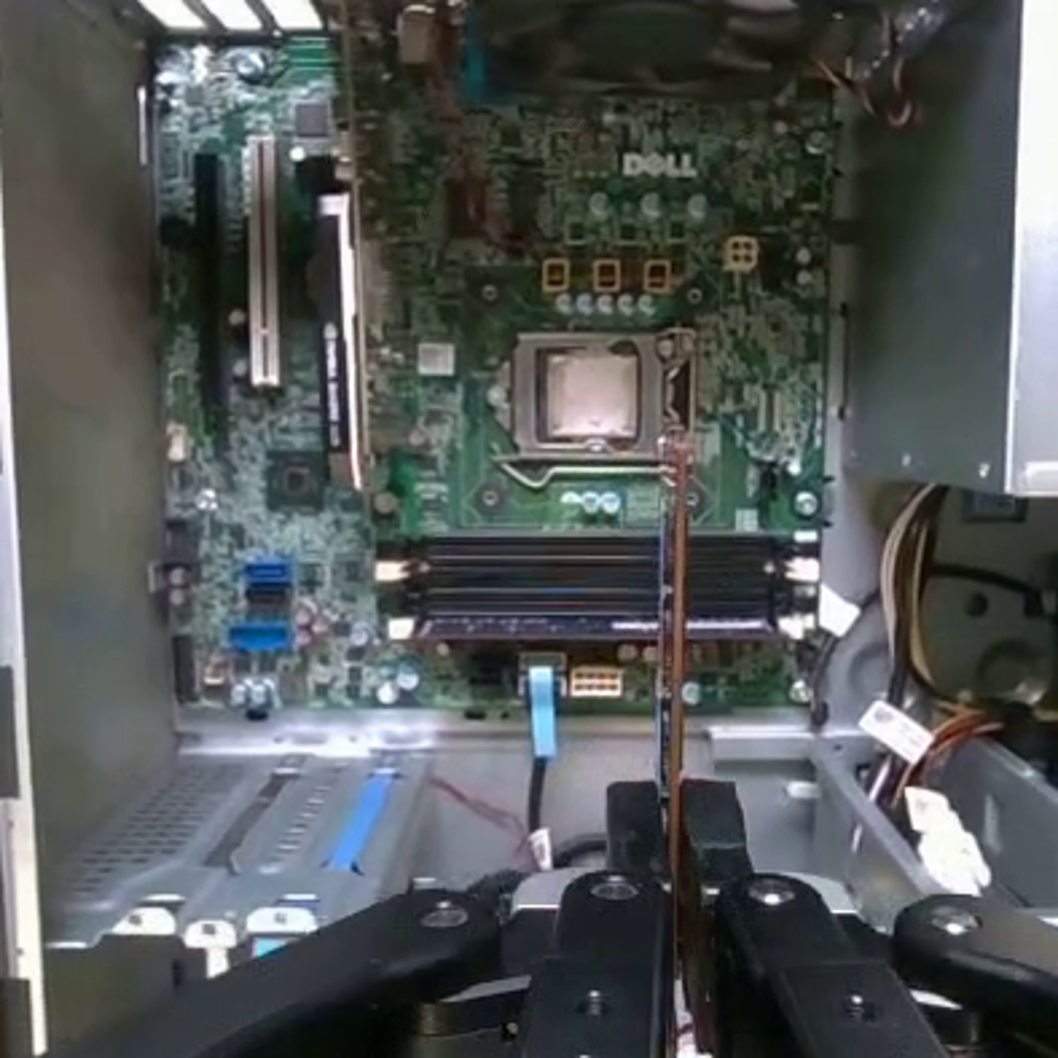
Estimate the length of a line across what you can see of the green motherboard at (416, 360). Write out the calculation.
True size ≈ 24.3 cm
Endpoints: (163, 362), (824, 358)
Apparent size = sqrt((824 - 163)^2 + (362 - 358)^2) = 661 px
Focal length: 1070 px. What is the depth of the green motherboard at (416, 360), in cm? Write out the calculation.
Distance = focal length * true size / apparent size = 1070 * 24.3 / 661 = 39.3 cm
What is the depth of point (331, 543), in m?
0.397
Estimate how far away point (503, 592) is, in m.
0.394
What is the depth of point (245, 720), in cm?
41.2
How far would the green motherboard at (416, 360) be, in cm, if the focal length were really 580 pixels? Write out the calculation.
Distance = focal length * true size / apparent size = 580 * 24.3 / 661 = 21.3 cm
